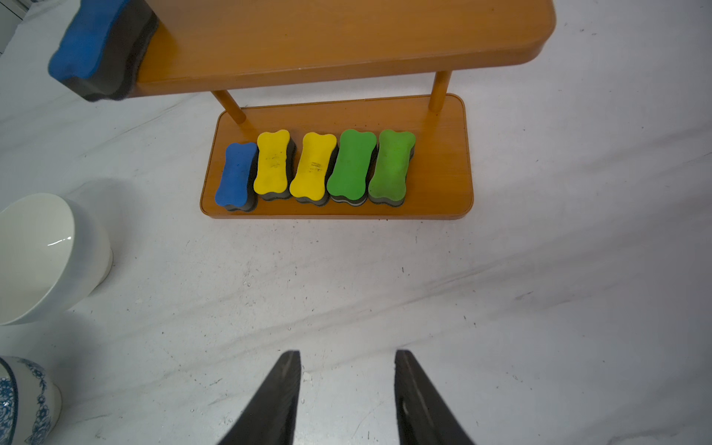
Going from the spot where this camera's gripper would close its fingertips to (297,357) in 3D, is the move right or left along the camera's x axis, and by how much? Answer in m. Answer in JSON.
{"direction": "left", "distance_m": 0.018}

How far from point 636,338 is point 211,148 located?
1.507 ft

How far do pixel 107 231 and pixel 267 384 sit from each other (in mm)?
361

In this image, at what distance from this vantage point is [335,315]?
0.242 metres

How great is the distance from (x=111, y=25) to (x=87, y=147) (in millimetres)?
306

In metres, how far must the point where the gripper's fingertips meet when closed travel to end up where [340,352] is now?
0.150

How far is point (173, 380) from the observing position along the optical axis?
245 millimetres

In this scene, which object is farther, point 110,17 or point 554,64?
point 554,64

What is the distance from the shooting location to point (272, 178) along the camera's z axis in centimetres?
26.3

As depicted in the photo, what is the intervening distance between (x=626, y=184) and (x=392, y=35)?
0.887 ft

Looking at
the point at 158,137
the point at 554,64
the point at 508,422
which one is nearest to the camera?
the point at 508,422

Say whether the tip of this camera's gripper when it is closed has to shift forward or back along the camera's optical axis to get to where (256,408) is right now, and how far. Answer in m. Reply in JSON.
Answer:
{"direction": "back", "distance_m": 0.029}

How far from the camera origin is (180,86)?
16.8 cm

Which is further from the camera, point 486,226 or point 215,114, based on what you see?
point 215,114

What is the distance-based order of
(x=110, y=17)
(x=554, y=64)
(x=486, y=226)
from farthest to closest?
(x=554, y=64), (x=486, y=226), (x=110, y=17)

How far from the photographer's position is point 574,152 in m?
0.256

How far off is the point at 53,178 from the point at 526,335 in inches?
23.67

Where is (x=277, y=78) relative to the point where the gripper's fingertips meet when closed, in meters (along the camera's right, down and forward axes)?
(-0.044, -0.135, 0.062)

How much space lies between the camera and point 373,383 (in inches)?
8.69

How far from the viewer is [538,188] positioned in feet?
0.821

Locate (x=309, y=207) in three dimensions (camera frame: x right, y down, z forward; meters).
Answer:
(-0.040, -0.015, 0.271)

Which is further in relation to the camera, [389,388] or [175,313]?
[175,313]

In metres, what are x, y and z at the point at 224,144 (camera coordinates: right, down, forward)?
(-0.155, -0.092, 0.316)

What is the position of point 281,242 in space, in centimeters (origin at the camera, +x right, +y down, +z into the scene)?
(-7.1, 2.0, 27.2)

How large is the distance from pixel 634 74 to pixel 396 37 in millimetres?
315

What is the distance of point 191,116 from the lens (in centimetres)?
34.3

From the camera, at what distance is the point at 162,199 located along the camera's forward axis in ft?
1.018
